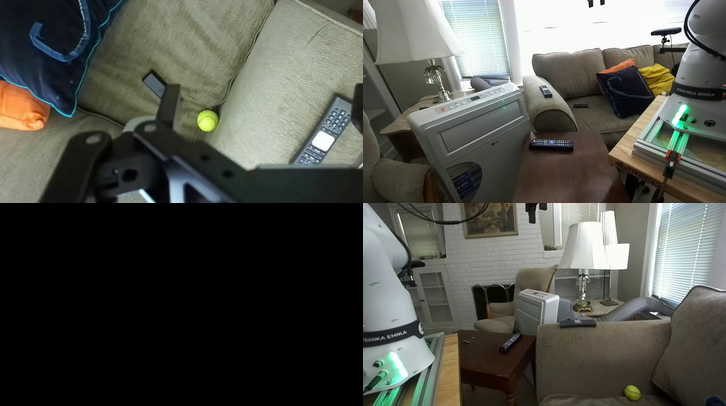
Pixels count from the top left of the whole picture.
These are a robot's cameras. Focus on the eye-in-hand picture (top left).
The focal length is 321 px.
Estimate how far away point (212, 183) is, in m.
0.081
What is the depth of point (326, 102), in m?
0.505
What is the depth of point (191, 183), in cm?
8.8
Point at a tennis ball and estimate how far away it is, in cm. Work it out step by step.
Pixel: (207, 120)
Edges: (196, 120), (218, 120)
Apparent size = 218 - 196 = 22 px
True size ~ 4.3 cm
Depth = focal length * true size / apparent size = 321 * 4.3 / 22 = 62.7 cm
